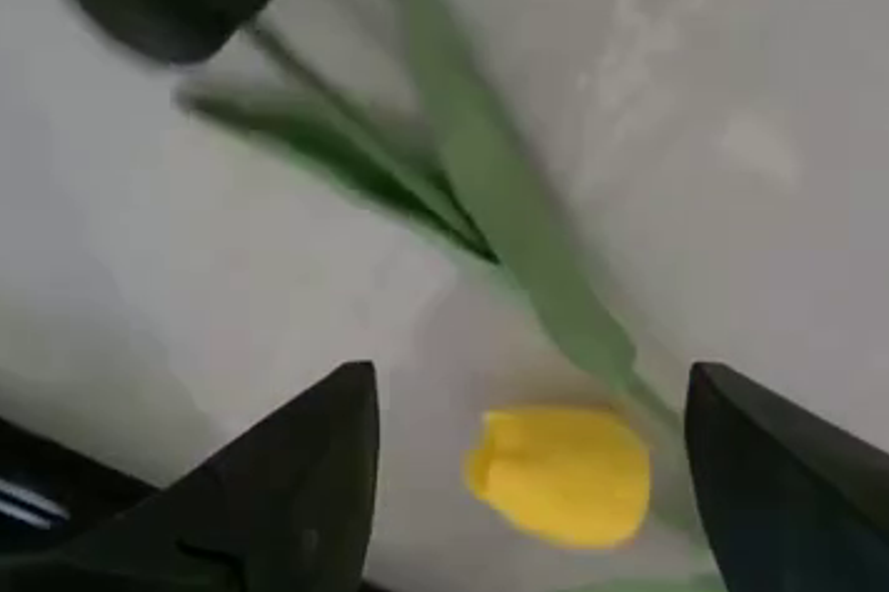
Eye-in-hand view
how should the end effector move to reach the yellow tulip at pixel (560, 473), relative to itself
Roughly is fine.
It needs 15 mm right, 68 mm down and 81 mm forward.
